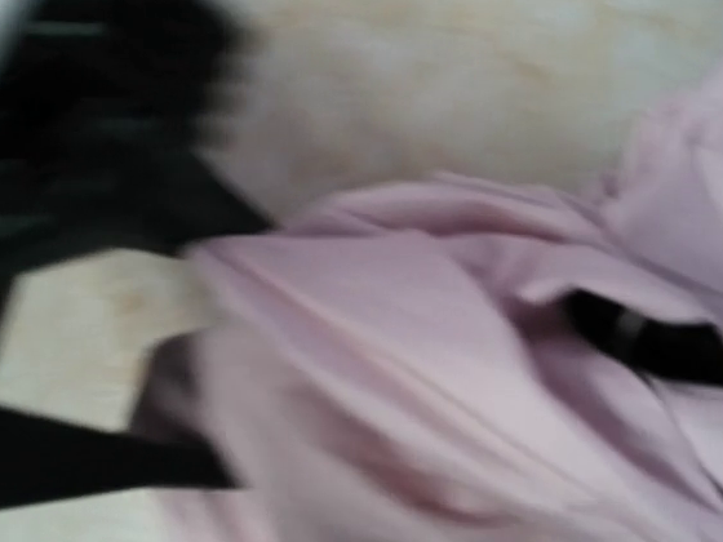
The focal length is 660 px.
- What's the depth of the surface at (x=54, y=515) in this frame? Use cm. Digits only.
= 26.9
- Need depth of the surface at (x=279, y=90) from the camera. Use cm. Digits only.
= 33.5
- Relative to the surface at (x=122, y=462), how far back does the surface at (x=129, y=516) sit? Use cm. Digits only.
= 12.7
